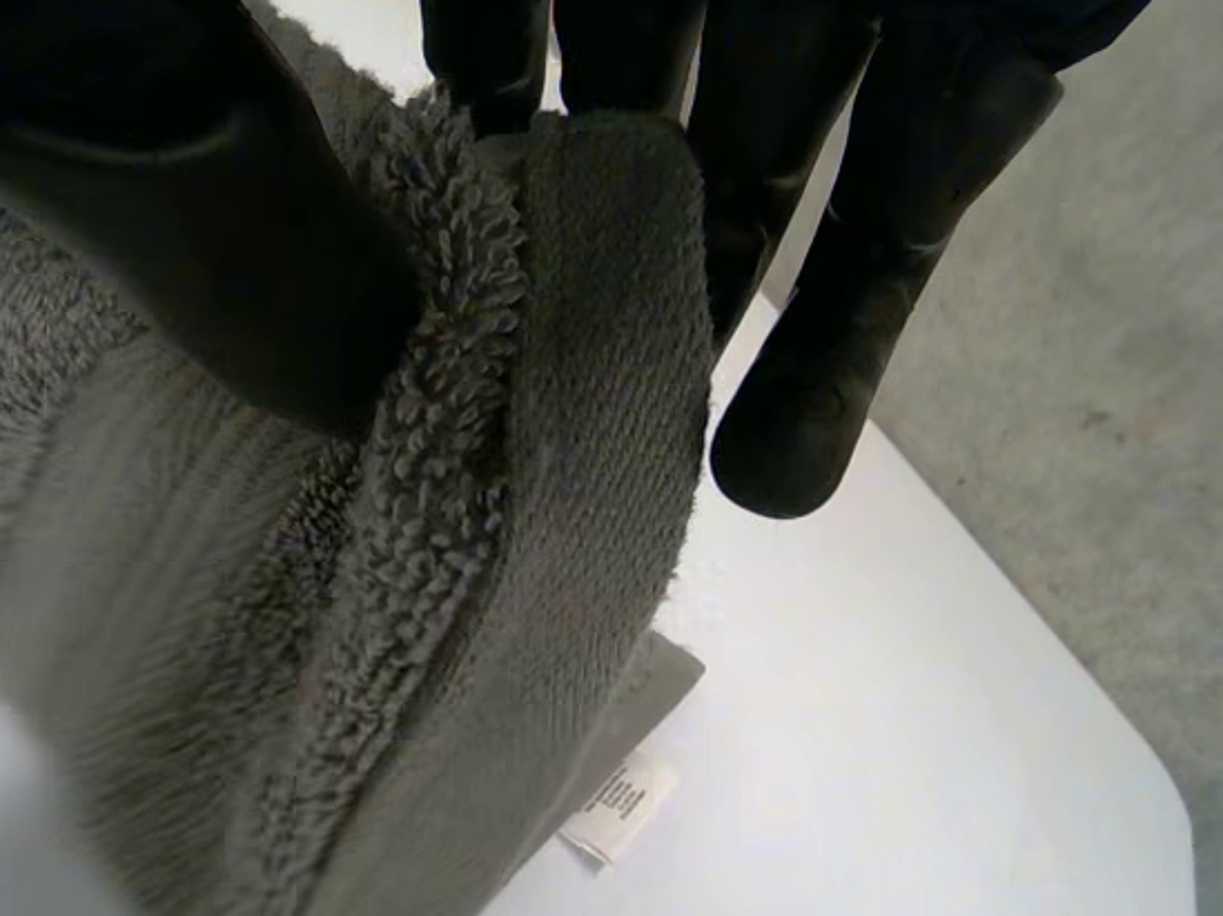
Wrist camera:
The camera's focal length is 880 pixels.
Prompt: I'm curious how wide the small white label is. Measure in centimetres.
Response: 1.8cm

